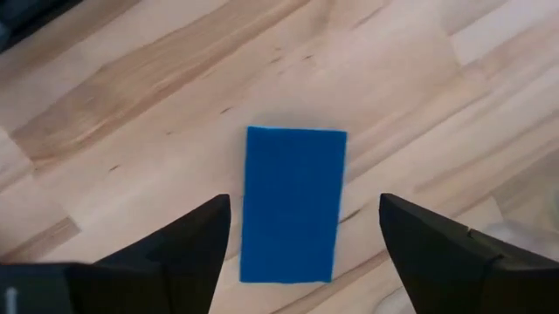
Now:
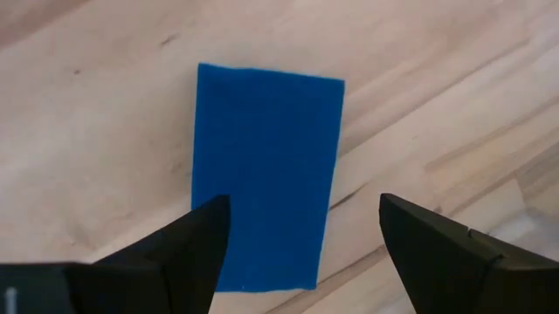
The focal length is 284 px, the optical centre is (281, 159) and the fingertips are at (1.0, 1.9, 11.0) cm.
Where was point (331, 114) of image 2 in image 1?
[338, 156]
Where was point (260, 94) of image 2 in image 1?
[289, 146]
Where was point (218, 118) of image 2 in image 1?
[260, 163]
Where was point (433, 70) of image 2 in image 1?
[416, 117]
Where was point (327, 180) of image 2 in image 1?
[337, 201]
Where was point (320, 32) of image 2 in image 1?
[330, 98]
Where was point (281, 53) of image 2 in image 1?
[303, 115]
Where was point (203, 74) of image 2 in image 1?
[251, 133]
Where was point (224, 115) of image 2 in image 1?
[264, 161]
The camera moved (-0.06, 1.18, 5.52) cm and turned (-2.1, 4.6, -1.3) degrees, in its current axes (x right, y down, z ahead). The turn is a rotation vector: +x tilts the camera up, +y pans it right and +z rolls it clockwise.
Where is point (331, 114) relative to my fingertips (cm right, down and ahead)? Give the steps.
Same point in image 1: (338, 156)
Lens distortion: small
Without the rotation = (338, 156) rotated by (2.1, -4.6, 1.3) degrees = (315, 147)
Shift in y = 147 - 114 = 33 px
Pixels from centre = 147 - 159 = -12 px
Depth = (focal length · move down - pixels from centre · move ahead) / shift = (284 · 1.18 - (-12) · 5.52) / 33 = (335.12 - (-66.24)) / 33 = 401.36 / 33 = 12.2 cm
Right of the camera = (x - centre x) · depth / focal length = (331 - 281) · 12.2 / 284 = 2.1 cm
Down from the camera = (y - centre y) · depth / focal length = (114 - 159) · 12.2 / 284 = -1.9 cm
Offset = (right, down, depth) - fingertips = (2.1, -1.9, 12.2) - (1.0, 1.9, 11.0) = (1.1, -3.8, 1.2) cm
Between the fingers? no
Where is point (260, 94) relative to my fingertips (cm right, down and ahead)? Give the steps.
Same point in image 1: (289, 146)
Lens distortion: small
Without the rotation = (289, 146) rotated by (2.1, -4.6, 1.3) degrees = (267, 135)
Shift in y = 135 - 94 = 41 px
Pixels from centre = 135 - 159 = -24 px
Depth = (focal length · move down - pixels from centre · move ahead) / shift = (284 · 1.18 - (-24) · 5.52) / 41 = (335.12 - (-132.48)) / 41 = 467.6 / 41 = 11.4 cm
Right of the camera = (x - centre x) · depth / focal length = (260 - 281) · 11.4 / 284 = -0.8 cm
Down from the camera = (y - centre y) · depth / focal length = (94 - 159) · 11.4 / 284 = -2.6 cm
Offset = (right, down, depth) - fingertips = (-0.8, -2.6, 11.4) - (1.0, 1.9, 11.0) = (-1.8, -4.5, 0.4) cm
Between the fingers? no
